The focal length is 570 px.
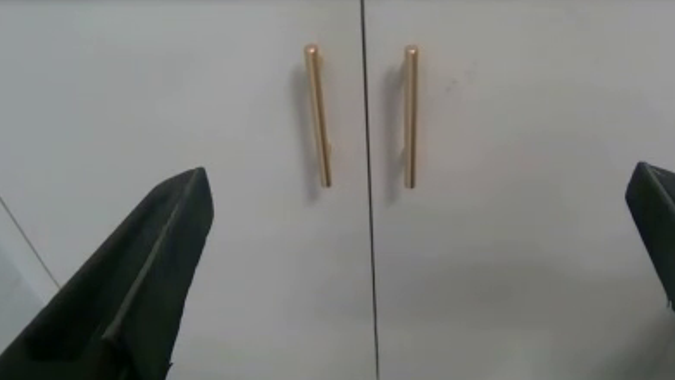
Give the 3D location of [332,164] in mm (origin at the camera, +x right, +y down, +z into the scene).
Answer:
(-4, -25, 568)

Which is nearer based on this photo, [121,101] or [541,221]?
[121,101]

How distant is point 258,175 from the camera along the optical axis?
0.583 m

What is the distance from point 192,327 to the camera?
2.530ft

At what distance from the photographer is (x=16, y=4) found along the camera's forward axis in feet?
1.531

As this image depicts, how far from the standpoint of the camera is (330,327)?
0.769m

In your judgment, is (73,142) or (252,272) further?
(252,272)

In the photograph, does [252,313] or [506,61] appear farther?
[252,313]

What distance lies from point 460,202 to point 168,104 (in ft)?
0.997

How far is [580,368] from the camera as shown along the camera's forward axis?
0.817m

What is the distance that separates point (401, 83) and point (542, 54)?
122mm

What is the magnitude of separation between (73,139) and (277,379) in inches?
19.02

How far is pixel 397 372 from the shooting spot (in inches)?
33.50

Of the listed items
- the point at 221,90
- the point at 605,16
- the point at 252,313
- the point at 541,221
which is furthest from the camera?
the point at 252,313

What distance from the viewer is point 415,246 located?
650 millimetres

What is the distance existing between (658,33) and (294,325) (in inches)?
21.59

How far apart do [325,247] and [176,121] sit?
0.220 m

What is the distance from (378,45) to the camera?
47.2 centimetres

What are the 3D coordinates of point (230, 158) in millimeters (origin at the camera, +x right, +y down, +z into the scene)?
(-103, -31, 568)

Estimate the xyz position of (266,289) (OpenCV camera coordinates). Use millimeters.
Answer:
(-87, 124, 713)

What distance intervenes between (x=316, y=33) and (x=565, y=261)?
40.5 cm

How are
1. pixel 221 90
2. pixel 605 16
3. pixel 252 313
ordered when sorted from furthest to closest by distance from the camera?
pixel 252 313 > pixel 221 90 > pixel 605 16

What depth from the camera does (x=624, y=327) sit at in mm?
739
